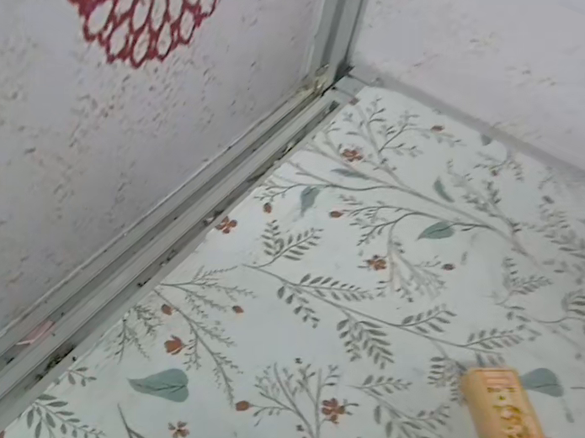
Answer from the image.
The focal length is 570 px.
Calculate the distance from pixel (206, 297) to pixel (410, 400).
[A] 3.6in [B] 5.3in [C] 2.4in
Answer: [B]
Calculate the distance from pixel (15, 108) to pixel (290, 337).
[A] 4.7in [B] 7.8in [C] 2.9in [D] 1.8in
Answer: [B]
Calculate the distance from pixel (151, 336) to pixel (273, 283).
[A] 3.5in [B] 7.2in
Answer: [A]
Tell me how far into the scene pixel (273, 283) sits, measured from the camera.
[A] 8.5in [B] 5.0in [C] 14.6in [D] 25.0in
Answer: [C]
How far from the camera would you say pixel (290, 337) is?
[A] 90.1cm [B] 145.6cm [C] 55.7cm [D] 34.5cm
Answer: [D]
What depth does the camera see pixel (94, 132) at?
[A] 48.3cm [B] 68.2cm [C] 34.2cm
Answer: [C]
